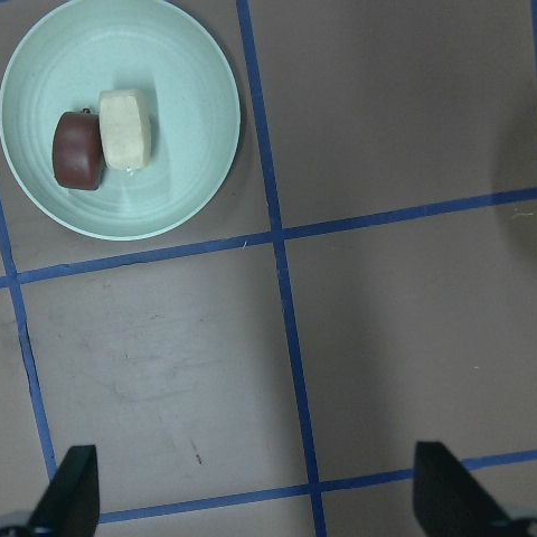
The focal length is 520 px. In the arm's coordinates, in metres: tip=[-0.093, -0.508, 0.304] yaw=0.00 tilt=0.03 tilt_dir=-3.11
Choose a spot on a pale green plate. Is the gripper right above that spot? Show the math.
Pale green plate: at (187, 156)
Going straight down, the gripper lands at: (237, 297)
Gap right in the picture ≈ -0.042 m
Gap up in the picture ≈ 0.125 m
Picture right, in the arm's axes = (cos(yaw), sin(yaw)) = (cos(0.00), sin(0.00)) = (1.000, 0.000)
Picture up, in the arm's axes = (-sin(yaw), cos(yaw)) = (0.000, 1.000)
Move = gap right × picture right + gap up × picture up = -0.042 × (1.000, 0.000) + 0.125 × (0.000, 1.000) = (-0.042, 0.125) m
Goal = tip + move = (-0.093, -0.508) + (-0.042, 0.125) = (-0.135, -0.383) m
Length of the move = √((-0.042)² + 0.125²) = 0.132 m
Lined up (within 0.02 m)? 0.132 ≥ 0.02, so no
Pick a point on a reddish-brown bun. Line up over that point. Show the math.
Reddish-brown bun: at (77, 150)
Going straight down, the gripper lands at: (237, 297)
Gap right in the picture ≈ -0.127 m
Gap up in the picture ≈ 0.126 m
Picture right, in the arm's axes = (cos(yaw), sin(yaw)) = (cos(0.00), sin(0.00)) = (1.000, 0.000)
Picture up, in the arm's axes = (-sin(yaw), cos(yaw)) = (0.000, 1.000)
Move = gap right × picture right + gap up × picture up = -0.127 × (1.000, 0.000) + 0.126 × (0.000, 1.000) = (-0.127, 0.126) m
Goal = tip + move = (-0.093, -0.508) + (-0.127, 0.126) = (-0.220, -0.382) m
Length of the move = √((-0.127)² + 0.126²) = 0.179 m
Already lined up (within 0.02 m)? 0.179 ≥ 0.02, so no
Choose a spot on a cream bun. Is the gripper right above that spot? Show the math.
Cream bun: at (126, 130)
Going straight down, the gripper lands at: (237, 297)
Gap right in the picture ≈ -0.086 m
Gap up in the picture ≈ 0.141 m
Picture right, in the arm's axes = (cos(yaw), sin(yaw)) = (cos(0.00), sin(0.00)) = (1.000, 0.000)
Picture up, in the arm's axes = (-sin(yaw), cos(yaw)) = (0.000, 1.000)
Move = gap right × picture right + gap up × picture up = -0.086 × (1.000, 0.000) + 0.141 × (0.000, 1.000) = (-0.086, 0.141) m
Goal = tip + move = (-0.093, -0.508) + (-0.086, 0.141) = (-0.179, -0.367) m
Length of the move = √((-0.086)² + 0.141²) = 0.165 m
Lined up (within 0.02 m)? 0.165 ≥ 0.02, so no
